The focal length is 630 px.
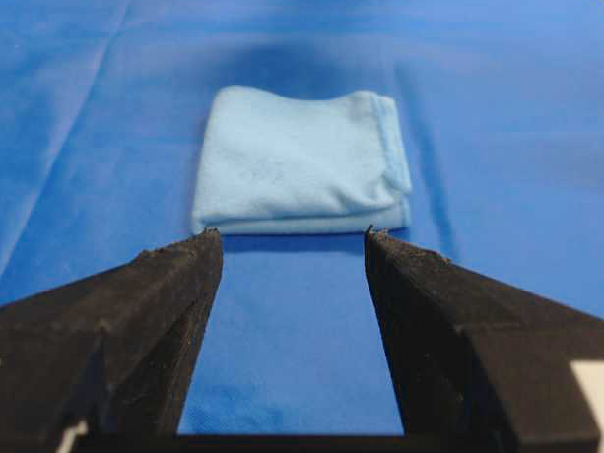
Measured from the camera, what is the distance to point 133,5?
26.65 inches

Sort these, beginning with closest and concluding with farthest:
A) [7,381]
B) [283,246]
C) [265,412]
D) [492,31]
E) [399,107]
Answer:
[7,381]
[265,412]
[283,246]
[399,107]
[492,31]

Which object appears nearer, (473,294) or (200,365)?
(473,294)

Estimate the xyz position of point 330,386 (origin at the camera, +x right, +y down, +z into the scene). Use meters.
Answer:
(0.015, 0.084, 0.332)

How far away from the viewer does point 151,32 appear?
24.80 inches

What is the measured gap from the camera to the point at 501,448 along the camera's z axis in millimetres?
83

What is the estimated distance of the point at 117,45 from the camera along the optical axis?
0.608m

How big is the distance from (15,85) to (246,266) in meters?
0.312

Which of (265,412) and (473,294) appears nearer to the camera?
(473,294)

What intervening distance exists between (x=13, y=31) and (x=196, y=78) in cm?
22.3

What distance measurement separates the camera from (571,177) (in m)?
0.457

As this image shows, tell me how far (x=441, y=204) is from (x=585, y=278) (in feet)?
0.336

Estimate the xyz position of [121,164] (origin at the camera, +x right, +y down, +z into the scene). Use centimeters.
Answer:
(-13.6, -4.6, 46.9)

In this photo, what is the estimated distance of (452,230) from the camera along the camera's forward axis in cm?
41.5

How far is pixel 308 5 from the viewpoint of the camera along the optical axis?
67.1 cm

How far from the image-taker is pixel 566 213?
1.407 feet

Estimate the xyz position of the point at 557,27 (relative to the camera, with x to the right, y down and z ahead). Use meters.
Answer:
(0.257, -0.201, 0.633)

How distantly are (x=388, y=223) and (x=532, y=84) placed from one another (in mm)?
238

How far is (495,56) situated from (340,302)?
33.6cm

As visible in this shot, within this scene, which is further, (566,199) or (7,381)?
(566,199)

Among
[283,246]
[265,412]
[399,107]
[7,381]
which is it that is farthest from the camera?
[399,107]

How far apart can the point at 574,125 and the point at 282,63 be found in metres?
0.259

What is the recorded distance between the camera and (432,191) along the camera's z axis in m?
0.445
